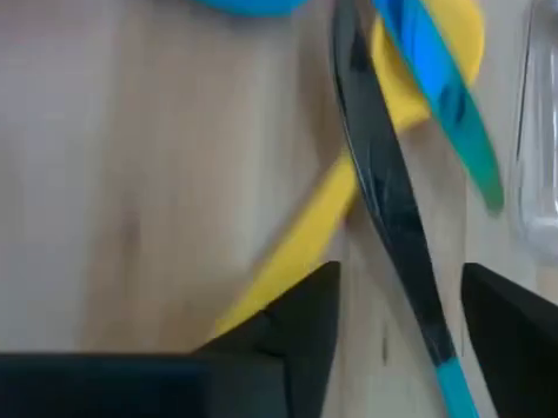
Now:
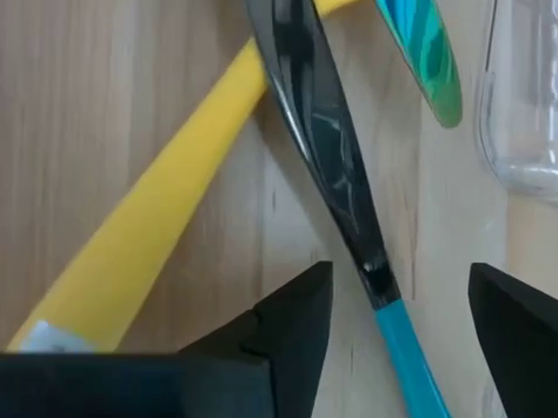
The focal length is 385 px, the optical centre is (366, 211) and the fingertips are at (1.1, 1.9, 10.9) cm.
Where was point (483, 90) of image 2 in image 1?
[515, 174]
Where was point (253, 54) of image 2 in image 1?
[347, 162]
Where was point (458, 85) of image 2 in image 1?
[497, 171]
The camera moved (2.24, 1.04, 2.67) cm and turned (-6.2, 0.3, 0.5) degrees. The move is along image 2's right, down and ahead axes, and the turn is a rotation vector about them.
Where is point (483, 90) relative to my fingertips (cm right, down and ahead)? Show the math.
Same point in image 1: (515, 174)
Lens distortion: small
Corrected for the turn = (515, 174) rotated by (6.2, -0.3, -0.5) degrees = (515, 130)
Parallax in y = 130 - 90 = 40 px
Pixels from centre = 130 - 211 = -81 px
Depth = (focal length × move down - pixels from centre × move ahead) / parallax = (385 × 1.04 - (-81) × 2.67) / 40 = (400.4 - (-216.27)) / 40 = 616.67 / 40 = 15.4 cm
Right of the camera = (x - centre x) × depth / focal length = (483 - 366) × 15.4 / 385 = 4.7 cm
Down from the camera = (y - centre y) × depth / focal length = (90 - 211) × 15.4 / 385 = -4.8 cm
From the fingertips = (right, down, depth) - fingertips = (4.7, -4.8, 15.4) - (1.1, 1.9, 10.9) = (3.6, -6.7, 4.5) cm
If I closed now, would that point be between the fingertips? no
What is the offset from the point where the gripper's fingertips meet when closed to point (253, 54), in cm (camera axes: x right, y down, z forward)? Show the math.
Same point in image 1: (347, 162)
Lens distortion: small
Corrected for the turn = (347, 162) rotated by (6.2, -0.3, -0.5) degrees = (344, 119)
Parallax in x = 344 - 253 = 91 px
Pixels from centre = 344 - 366 = -22 px
Depth = (focal length × move right - pixels from centre × move ahead) / parallax = (385 × 2.24 - (-22) × 2.67) / 91 = (862.4 - (-58.74)) / 91 = 921.14 / 91 = 10.1 cm
Right of the camera = (x - centre x) × depth / focal length = (253 - 366) × 10.1 / 385 = -3.0 cm
Down from the camera = (y - centre y) × depth / focal length = (54 - 211) × 10.1 / 385 = -4.1 cm
From the fingertips = (right, down, depth) - fingertips = (-3.0, -4.1, 10.1) - (1.1, 1.9, 10.9) = (-4.1, -6.0, -0.8) cm
If I closed now, would that point be between the fingertips? no
